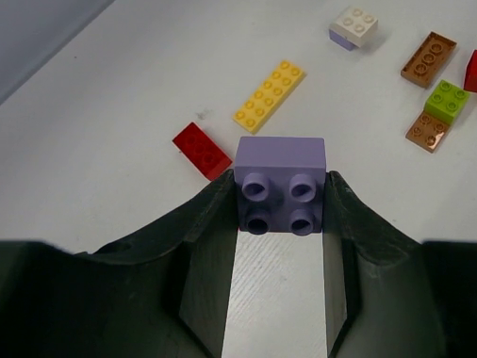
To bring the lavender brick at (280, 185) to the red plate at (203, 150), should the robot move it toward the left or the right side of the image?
Left.
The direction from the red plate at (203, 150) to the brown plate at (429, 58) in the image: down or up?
Up.
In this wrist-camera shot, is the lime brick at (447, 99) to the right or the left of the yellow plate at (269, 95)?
Right.
